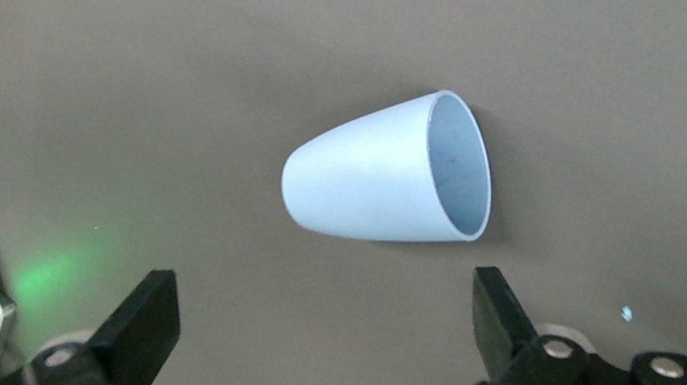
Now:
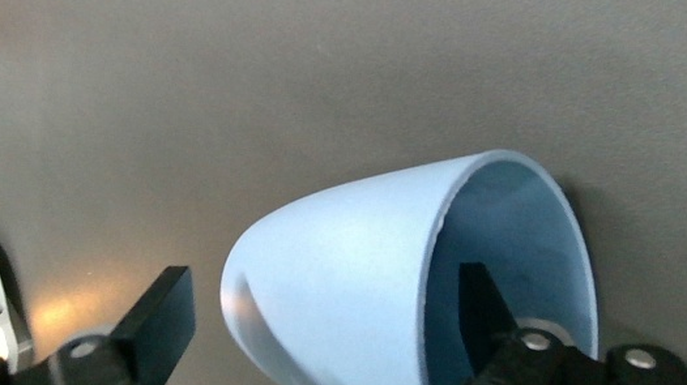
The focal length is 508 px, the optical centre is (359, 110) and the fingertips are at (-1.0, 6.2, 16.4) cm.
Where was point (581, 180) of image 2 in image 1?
[481, 107]
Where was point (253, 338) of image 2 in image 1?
[319, 221]
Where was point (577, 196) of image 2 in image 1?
[478, 116]
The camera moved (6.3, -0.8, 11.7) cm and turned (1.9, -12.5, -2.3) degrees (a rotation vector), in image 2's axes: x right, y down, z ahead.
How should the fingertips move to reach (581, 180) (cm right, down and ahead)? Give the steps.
Match in image 1: (481, 107)
Lens distortion: small
With the camera's turn undone = (481, 107) rotated by (-1.9, 12.5, 2.3) degrees = (607, 132)
Parallax in y = 132 - 180 = -48 px
Pixels from centre = 132 - 110 = 22 px
Depth = (focal length * move down - pixels from centre * move ahead) / parallax = (508 * (-0.8) - 22 * 11.7) / (-48) = (-406.4 - 257.4) / (-48) = -663.8 / (-48) = 13.8 cm
Right of the camera = (x - centre x) * depth / focal length = (581 - 359) * 13.8 / 508 = 6.0 cm
Down from the camera = (y - centre y) * depth / focal length = (180 - 110) * 13.8 / 508 = 1.9 cm
From the fingertips = (right, down, depth) - fingertips = (6.0, 1.9, 13.8) - (-1.0, 6.2, 16.4) = (7.0, -4.3, -2.6) cm
Would the fingertips close on that exact spot? no
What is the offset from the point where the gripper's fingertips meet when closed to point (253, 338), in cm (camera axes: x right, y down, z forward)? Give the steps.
Match in image 1: (319, 221)
Lens distortion: small
With the camera's turn undone = (319, 221) rotated by (-1.9, 12.5, 2.3) degrees = (426, 240)
Parallax in x = 426 - 253 = 173 px
Pixels from centre = 426 - 359 = 67 px
Depth = (focal length * move right - pixels from centre * move ahead) / parallax = (508 * 6.3 - 67 * 11.7) / 173 = (3200.4 - 783.9) / 173 = 2416.5 / 173 = 14.0 cm
Right of the camera = (x - centre x) * depth / focal length = (253 - 359) * 14.0 / 508 = -2.9 cm
Down from the camera = (y - centre y) * depth / focal length = (338 - 110) * 14.0 / 508 = 6.3 cm
From the fingertips = (right, down, depth) - fingertips = (-2.9, 6.3, 14.0) - (-1.0, 6.2, 16.4) = (-1.9, 0.1, -2.4) cm
Would the fingertips close on that exact spot? yes
